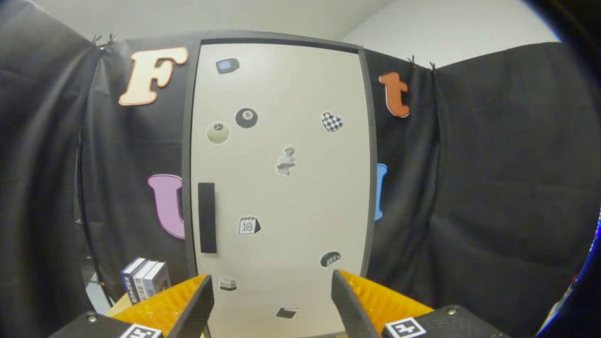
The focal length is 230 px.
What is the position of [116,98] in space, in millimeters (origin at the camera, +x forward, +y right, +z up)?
(690, -732, 357)

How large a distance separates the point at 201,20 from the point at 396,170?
7.591 feet

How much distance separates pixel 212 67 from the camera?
0.395m

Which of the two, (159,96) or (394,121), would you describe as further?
(394,121)

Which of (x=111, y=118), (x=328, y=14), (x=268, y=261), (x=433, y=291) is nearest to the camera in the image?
(x=268, y=261)

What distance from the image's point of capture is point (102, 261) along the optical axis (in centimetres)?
62.7

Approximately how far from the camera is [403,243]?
1110mm

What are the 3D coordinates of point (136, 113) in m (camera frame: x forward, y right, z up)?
(0.725, -0.626, 0.265)

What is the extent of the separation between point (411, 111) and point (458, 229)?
750 millimetres

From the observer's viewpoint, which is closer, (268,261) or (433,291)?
(268,261)

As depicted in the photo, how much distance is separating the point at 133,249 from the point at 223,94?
0.808 meters

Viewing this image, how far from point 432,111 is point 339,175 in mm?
1077

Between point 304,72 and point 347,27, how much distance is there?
2399 mm

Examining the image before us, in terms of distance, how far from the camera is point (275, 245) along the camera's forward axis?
1.332 feet

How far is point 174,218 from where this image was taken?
2.490ft

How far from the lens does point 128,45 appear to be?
69.3cm

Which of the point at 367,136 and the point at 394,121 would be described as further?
the point at 394,121

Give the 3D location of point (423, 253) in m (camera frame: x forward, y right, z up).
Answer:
(1.159, 0.742, -0.544)

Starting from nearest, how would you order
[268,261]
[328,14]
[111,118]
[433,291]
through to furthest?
[268,261], [111,118], [433,291], [328,14]

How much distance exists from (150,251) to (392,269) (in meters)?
1.206

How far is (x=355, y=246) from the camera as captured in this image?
0.437 metres

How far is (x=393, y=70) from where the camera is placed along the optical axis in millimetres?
1076

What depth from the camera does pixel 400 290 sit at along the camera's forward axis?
3.776 feet
